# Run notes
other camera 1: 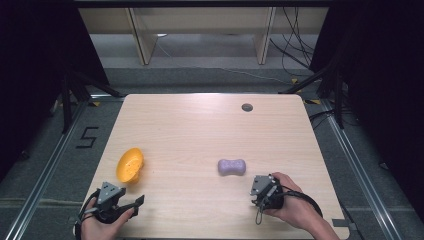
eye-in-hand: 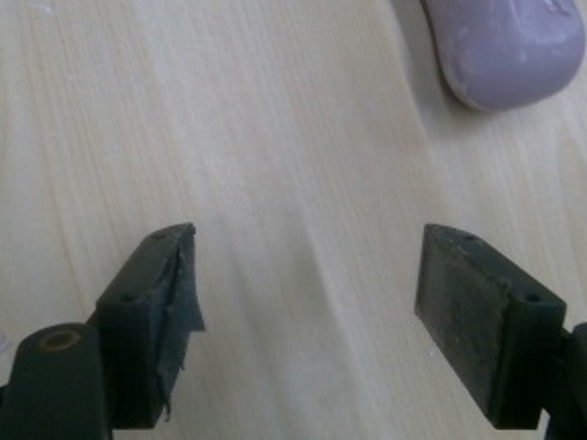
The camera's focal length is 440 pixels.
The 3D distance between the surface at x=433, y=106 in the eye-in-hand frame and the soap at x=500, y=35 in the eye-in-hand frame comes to 0.030 metres.
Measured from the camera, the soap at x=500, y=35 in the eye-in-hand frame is 0.146 metres away.
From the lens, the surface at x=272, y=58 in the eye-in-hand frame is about 0.144 metres away.
